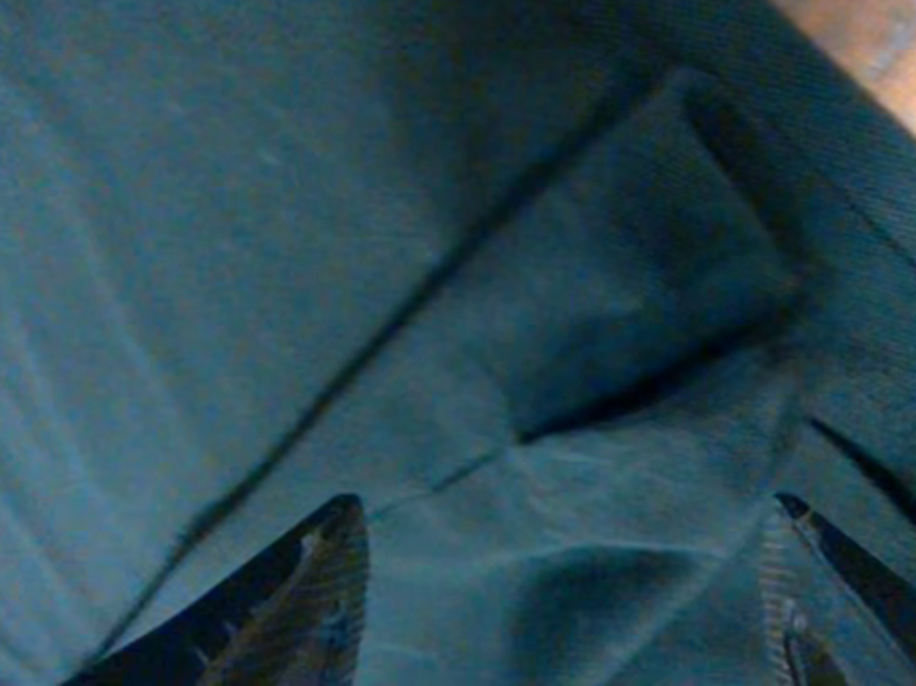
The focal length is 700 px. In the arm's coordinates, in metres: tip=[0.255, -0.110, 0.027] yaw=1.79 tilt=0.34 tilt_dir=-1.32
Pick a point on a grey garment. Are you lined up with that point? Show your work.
Grey garment: at (241, 119)
Going straight down, the gripper lands at: (638, 395)
Gap right in the image ≈ -0.085 m
Gap up in the image ≈ 0.045 m
Image right, in the arm's axes = (cos(yaw), sin(yaw)) = (cos(1.79), sin(1.79)) = (-0.217, 0.976)
Image up, in the arm's axes = (-sin(yaw), cos(yaw)) = (-0.976, -0.217)
Move = gap right * image right + gap up * image up = -0.085 * (-0.217, 0.976) + 0.045 * (-0.976, -0.217) = (-0.025, -0.093) m
New position = tip + move = (0.255, -0.110) + (-0.025, -0.093) = (0.230, -0.203) m
Distance to move = sqrt((-0.025)^2 + (-0.093)^2) = 0.096 m
Lined up (within 0.02 m)? 0.096 >= 0.02, so no
